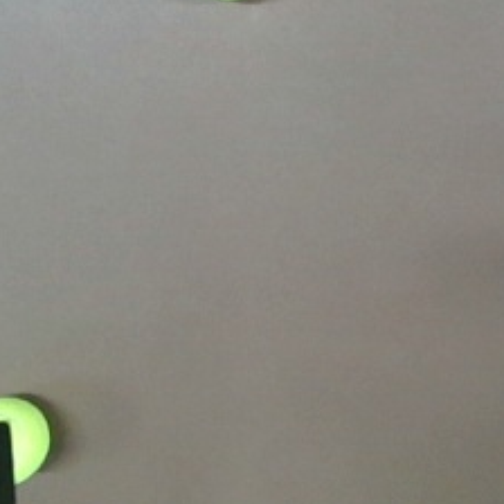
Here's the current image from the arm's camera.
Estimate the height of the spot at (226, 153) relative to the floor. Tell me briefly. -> It's 0 cm up.
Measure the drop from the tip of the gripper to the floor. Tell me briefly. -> The drop is 52 cm.
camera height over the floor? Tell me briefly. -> The camera is at 67 cm.
